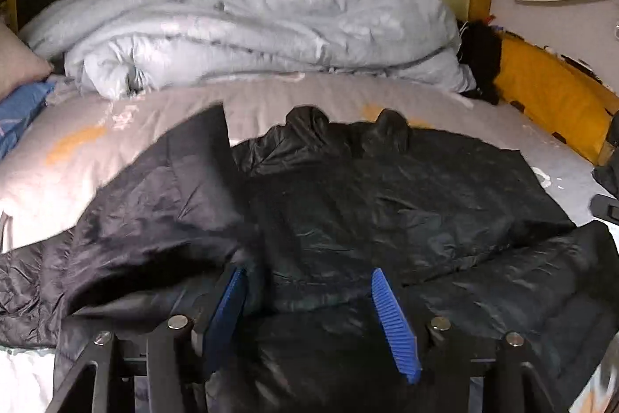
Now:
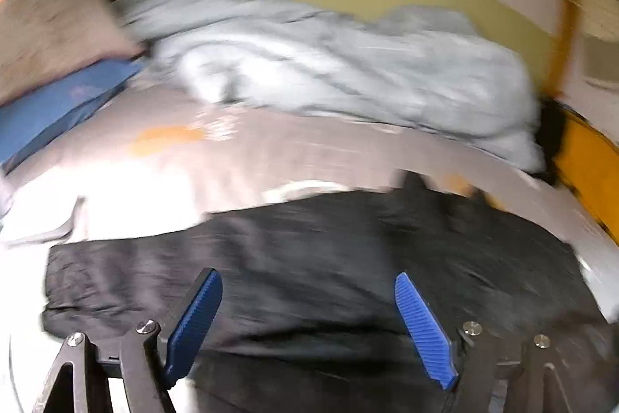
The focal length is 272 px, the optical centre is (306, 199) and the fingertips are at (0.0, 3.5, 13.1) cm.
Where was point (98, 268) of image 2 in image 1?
[14, 273]
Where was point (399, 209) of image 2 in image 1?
[291, 146]
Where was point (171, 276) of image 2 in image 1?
[65, 267]
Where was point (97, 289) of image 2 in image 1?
[15, 291]
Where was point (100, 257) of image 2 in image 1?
[16, 262]
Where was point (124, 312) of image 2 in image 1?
[34, 308]
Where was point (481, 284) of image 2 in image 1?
[400, 209]
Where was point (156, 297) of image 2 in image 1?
[52, 288]
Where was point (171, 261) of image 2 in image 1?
[66, 252]
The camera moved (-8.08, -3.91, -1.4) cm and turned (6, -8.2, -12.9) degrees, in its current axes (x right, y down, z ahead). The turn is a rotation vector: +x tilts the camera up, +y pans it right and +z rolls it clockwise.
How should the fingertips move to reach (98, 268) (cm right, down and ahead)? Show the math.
Same point in image 1: (14, 273)
Lens distortion: too large to triangulate
Depth ≈ 19.1 cm
Right of the camera ≈ -19.3 cm
Down from the camera ≈ 6.4 cm
Offset = (right, down, depth) - fingertips = (-19.3, 6.4, 19.1) - (0.0, 3.5, 13.1) = (-19.3, 2.9, 6.0) cm
If I closed now, would that point be between the fingertips? no
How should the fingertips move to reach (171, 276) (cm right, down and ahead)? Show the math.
Same point in image 1: (65, 267)
Lens distortion: too large to triangulate
Depth ≈ 19.1 cm
Right of the camera ≈ -10.7 cm
Down from the camera ≈ 6.1 cm
Offset = (right, down, depth) - fingertips = (-10.7, 6.1, 19.1) - (0.0, 3.5, 13.1) = (-10.7, 2.6, 6.0) cm
If I closed now, would that point be between the fingertips? no
